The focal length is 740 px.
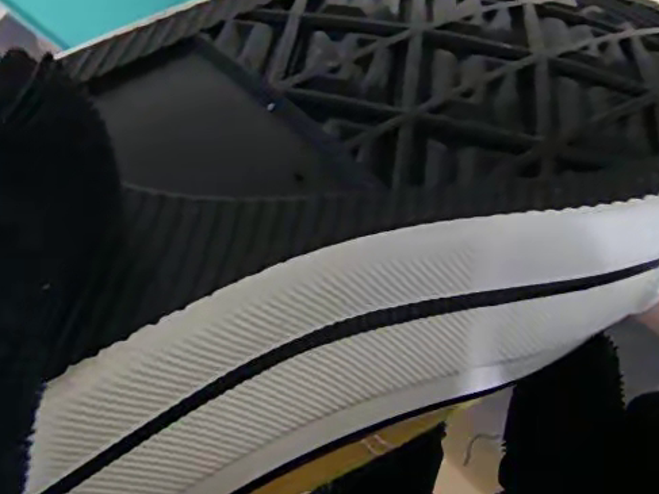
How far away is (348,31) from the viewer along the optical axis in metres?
0.120

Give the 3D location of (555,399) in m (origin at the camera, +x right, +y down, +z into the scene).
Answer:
(0.037, 0.025, 0.123)

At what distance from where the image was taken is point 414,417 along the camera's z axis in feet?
0.320

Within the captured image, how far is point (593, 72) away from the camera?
11.3 cm

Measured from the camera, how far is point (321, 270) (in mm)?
84

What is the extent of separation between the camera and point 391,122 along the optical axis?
103mm

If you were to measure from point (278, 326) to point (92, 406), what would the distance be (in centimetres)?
2.2

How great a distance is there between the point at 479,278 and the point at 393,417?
0.021 meters

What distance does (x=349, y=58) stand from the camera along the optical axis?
0.114 metres

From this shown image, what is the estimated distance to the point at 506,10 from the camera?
127mm

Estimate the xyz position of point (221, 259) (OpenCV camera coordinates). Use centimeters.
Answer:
(-1.2, 0.1, 8.2)

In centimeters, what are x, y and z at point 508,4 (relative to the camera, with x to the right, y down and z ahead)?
(3.0, -4.1, 12.8)

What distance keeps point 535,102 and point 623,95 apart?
15mm

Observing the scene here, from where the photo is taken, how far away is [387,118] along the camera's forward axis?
0.104m

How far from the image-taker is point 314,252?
8.2cm
